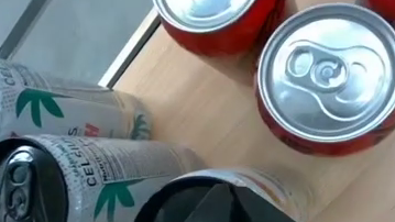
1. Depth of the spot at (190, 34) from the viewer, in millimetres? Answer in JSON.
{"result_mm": 161}
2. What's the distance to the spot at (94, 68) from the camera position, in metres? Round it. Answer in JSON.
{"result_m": 1.41}
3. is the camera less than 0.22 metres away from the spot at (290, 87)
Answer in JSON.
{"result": true}
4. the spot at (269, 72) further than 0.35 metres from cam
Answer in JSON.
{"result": false}
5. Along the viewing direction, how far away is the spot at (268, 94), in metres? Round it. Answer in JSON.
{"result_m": 0.15}
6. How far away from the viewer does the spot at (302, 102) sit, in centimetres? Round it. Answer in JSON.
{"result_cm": 14}
